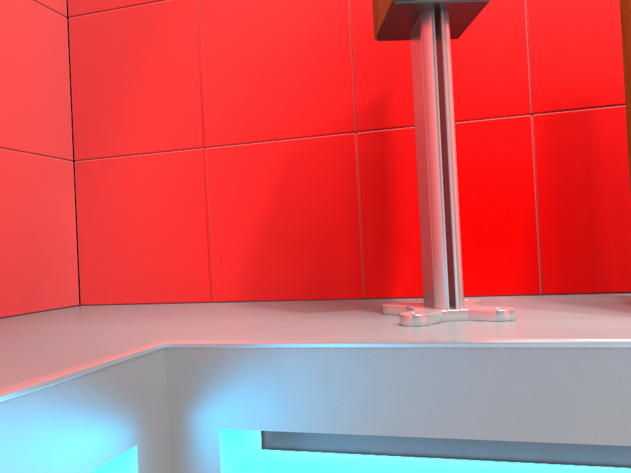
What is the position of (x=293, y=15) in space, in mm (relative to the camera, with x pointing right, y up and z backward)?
(-69, 681, -1859)

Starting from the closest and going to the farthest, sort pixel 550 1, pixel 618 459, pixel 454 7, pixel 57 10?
pixel 618 459 < pixel 454 7 < pixel 550 1 < pixel 57 10

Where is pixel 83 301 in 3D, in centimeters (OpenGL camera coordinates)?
(-80, -22, -207)

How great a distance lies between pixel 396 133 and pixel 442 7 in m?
0.57

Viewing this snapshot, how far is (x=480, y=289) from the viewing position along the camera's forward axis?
170 cm

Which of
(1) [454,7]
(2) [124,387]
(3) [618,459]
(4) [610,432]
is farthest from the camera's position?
(1) [454,7]

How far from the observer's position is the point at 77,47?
2083mm

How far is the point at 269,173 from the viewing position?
188 centimetres

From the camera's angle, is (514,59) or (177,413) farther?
(514,59)

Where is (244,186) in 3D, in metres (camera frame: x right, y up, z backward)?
(-0.23, 0.16, -1.90)

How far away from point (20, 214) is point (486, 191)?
139cm

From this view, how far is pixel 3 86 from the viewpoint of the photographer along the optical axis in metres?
1.80

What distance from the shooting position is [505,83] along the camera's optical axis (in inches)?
66.1

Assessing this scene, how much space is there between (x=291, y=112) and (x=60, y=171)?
81cm

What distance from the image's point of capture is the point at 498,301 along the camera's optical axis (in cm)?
153

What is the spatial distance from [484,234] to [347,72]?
63 cm

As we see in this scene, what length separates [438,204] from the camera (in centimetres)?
123

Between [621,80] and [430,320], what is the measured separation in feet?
3.06

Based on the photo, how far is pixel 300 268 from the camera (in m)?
1.85

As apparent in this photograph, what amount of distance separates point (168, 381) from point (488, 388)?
56 centimetres

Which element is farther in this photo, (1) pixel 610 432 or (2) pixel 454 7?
(2) pixel 454 7

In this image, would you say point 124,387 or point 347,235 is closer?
point 124,387

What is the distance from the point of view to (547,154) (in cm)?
165
